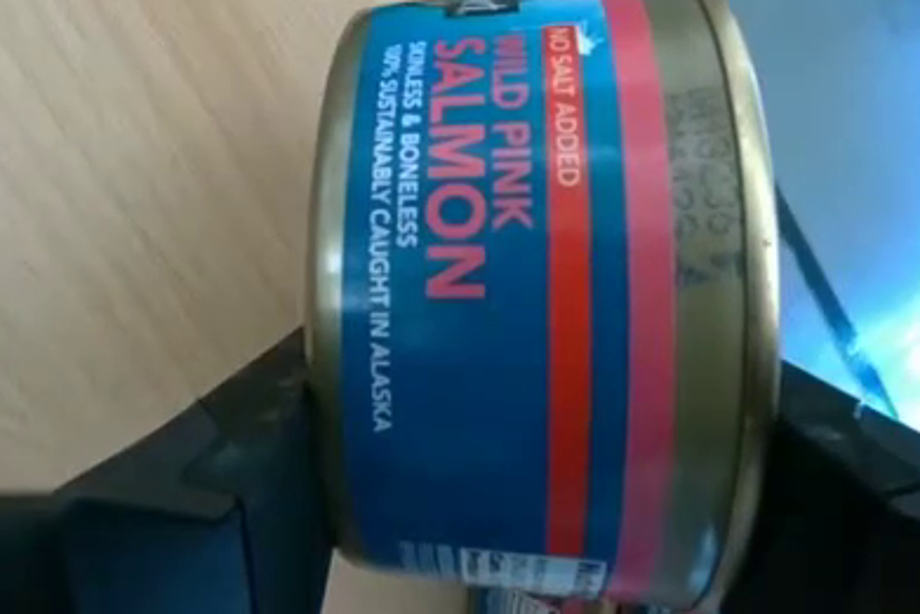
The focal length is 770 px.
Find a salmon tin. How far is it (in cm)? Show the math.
Position in the image: (544, 283)
Opposite edges: (308, 301), (776, 292)
Size in pixels = √((776 − 308)² + (301 − 292)²) = 468 px
Actual size ≈ 4.4 cm
Distance from the camera = focal length × actual size ÷ size in pixels = 770 × 4.4 ÷ 468 = 7.2 cm
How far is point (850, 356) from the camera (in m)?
1.725
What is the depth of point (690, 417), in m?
0.071
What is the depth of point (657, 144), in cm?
7.3
